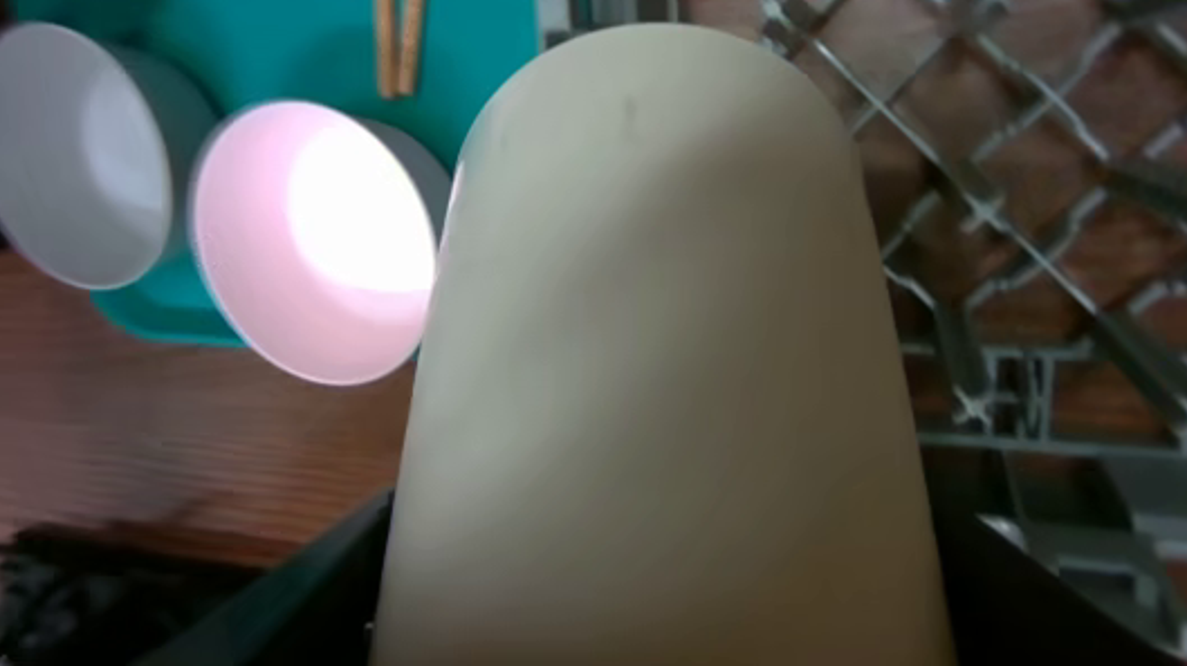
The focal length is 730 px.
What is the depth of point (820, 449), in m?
0.070
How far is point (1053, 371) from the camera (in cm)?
26.1
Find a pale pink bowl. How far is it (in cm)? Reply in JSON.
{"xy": [321, 191], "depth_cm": 33.9}
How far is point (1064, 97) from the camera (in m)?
0.245
